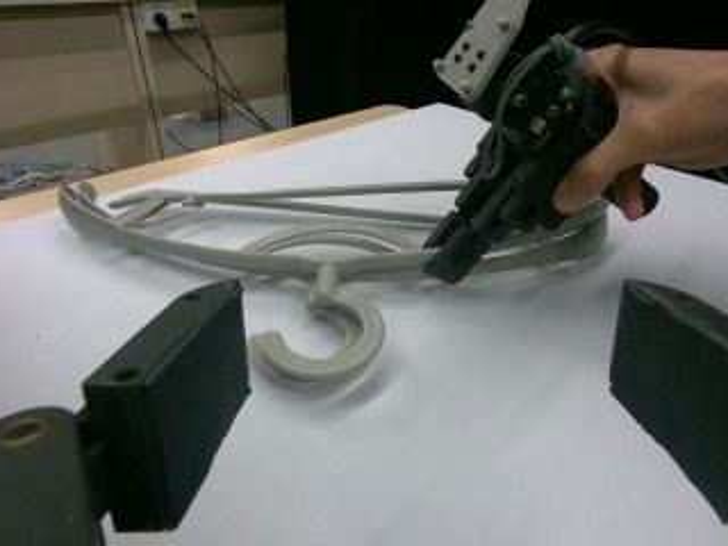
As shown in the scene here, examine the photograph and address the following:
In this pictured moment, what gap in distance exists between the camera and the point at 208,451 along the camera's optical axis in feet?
0.273

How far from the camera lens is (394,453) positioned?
0.224 meters

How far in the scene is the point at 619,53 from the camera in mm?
266

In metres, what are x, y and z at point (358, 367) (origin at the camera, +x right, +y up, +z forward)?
(-0.002, -0.048, 0.253)

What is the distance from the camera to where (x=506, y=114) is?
24.9 cm

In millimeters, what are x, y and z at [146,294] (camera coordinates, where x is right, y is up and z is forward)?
(-137, -14, 318)

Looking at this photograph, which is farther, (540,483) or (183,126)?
(183,126)

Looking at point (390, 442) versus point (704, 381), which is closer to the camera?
point (704, 381)

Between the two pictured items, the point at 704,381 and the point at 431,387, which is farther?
the point at 431,387

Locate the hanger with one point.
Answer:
[321,267]

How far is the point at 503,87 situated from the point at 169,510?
24.1 cm

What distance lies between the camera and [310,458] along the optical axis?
222mm

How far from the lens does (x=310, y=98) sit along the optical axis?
1.517 metres

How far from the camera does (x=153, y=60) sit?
1.519m

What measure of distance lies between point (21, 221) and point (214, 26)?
142.4 cm

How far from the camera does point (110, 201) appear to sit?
0.414 meters

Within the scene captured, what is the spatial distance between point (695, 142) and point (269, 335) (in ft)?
0.797

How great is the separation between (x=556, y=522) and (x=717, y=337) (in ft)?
0.517
